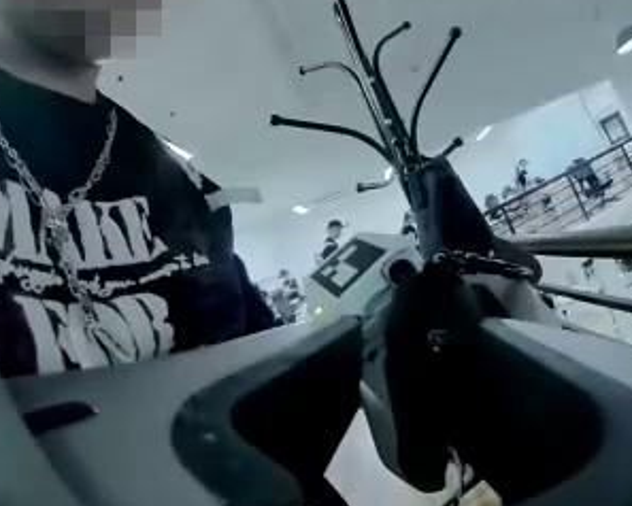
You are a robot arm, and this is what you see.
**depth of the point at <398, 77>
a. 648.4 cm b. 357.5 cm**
b

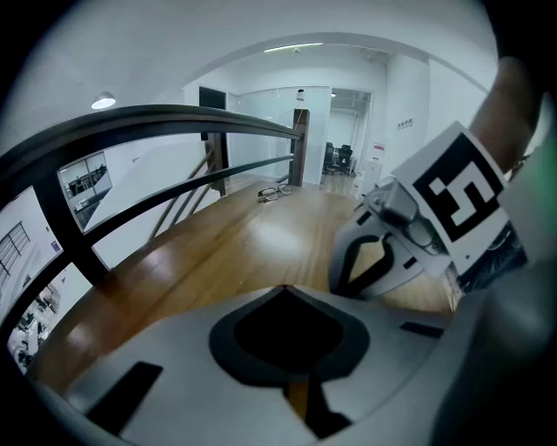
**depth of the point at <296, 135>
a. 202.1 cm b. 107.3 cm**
b

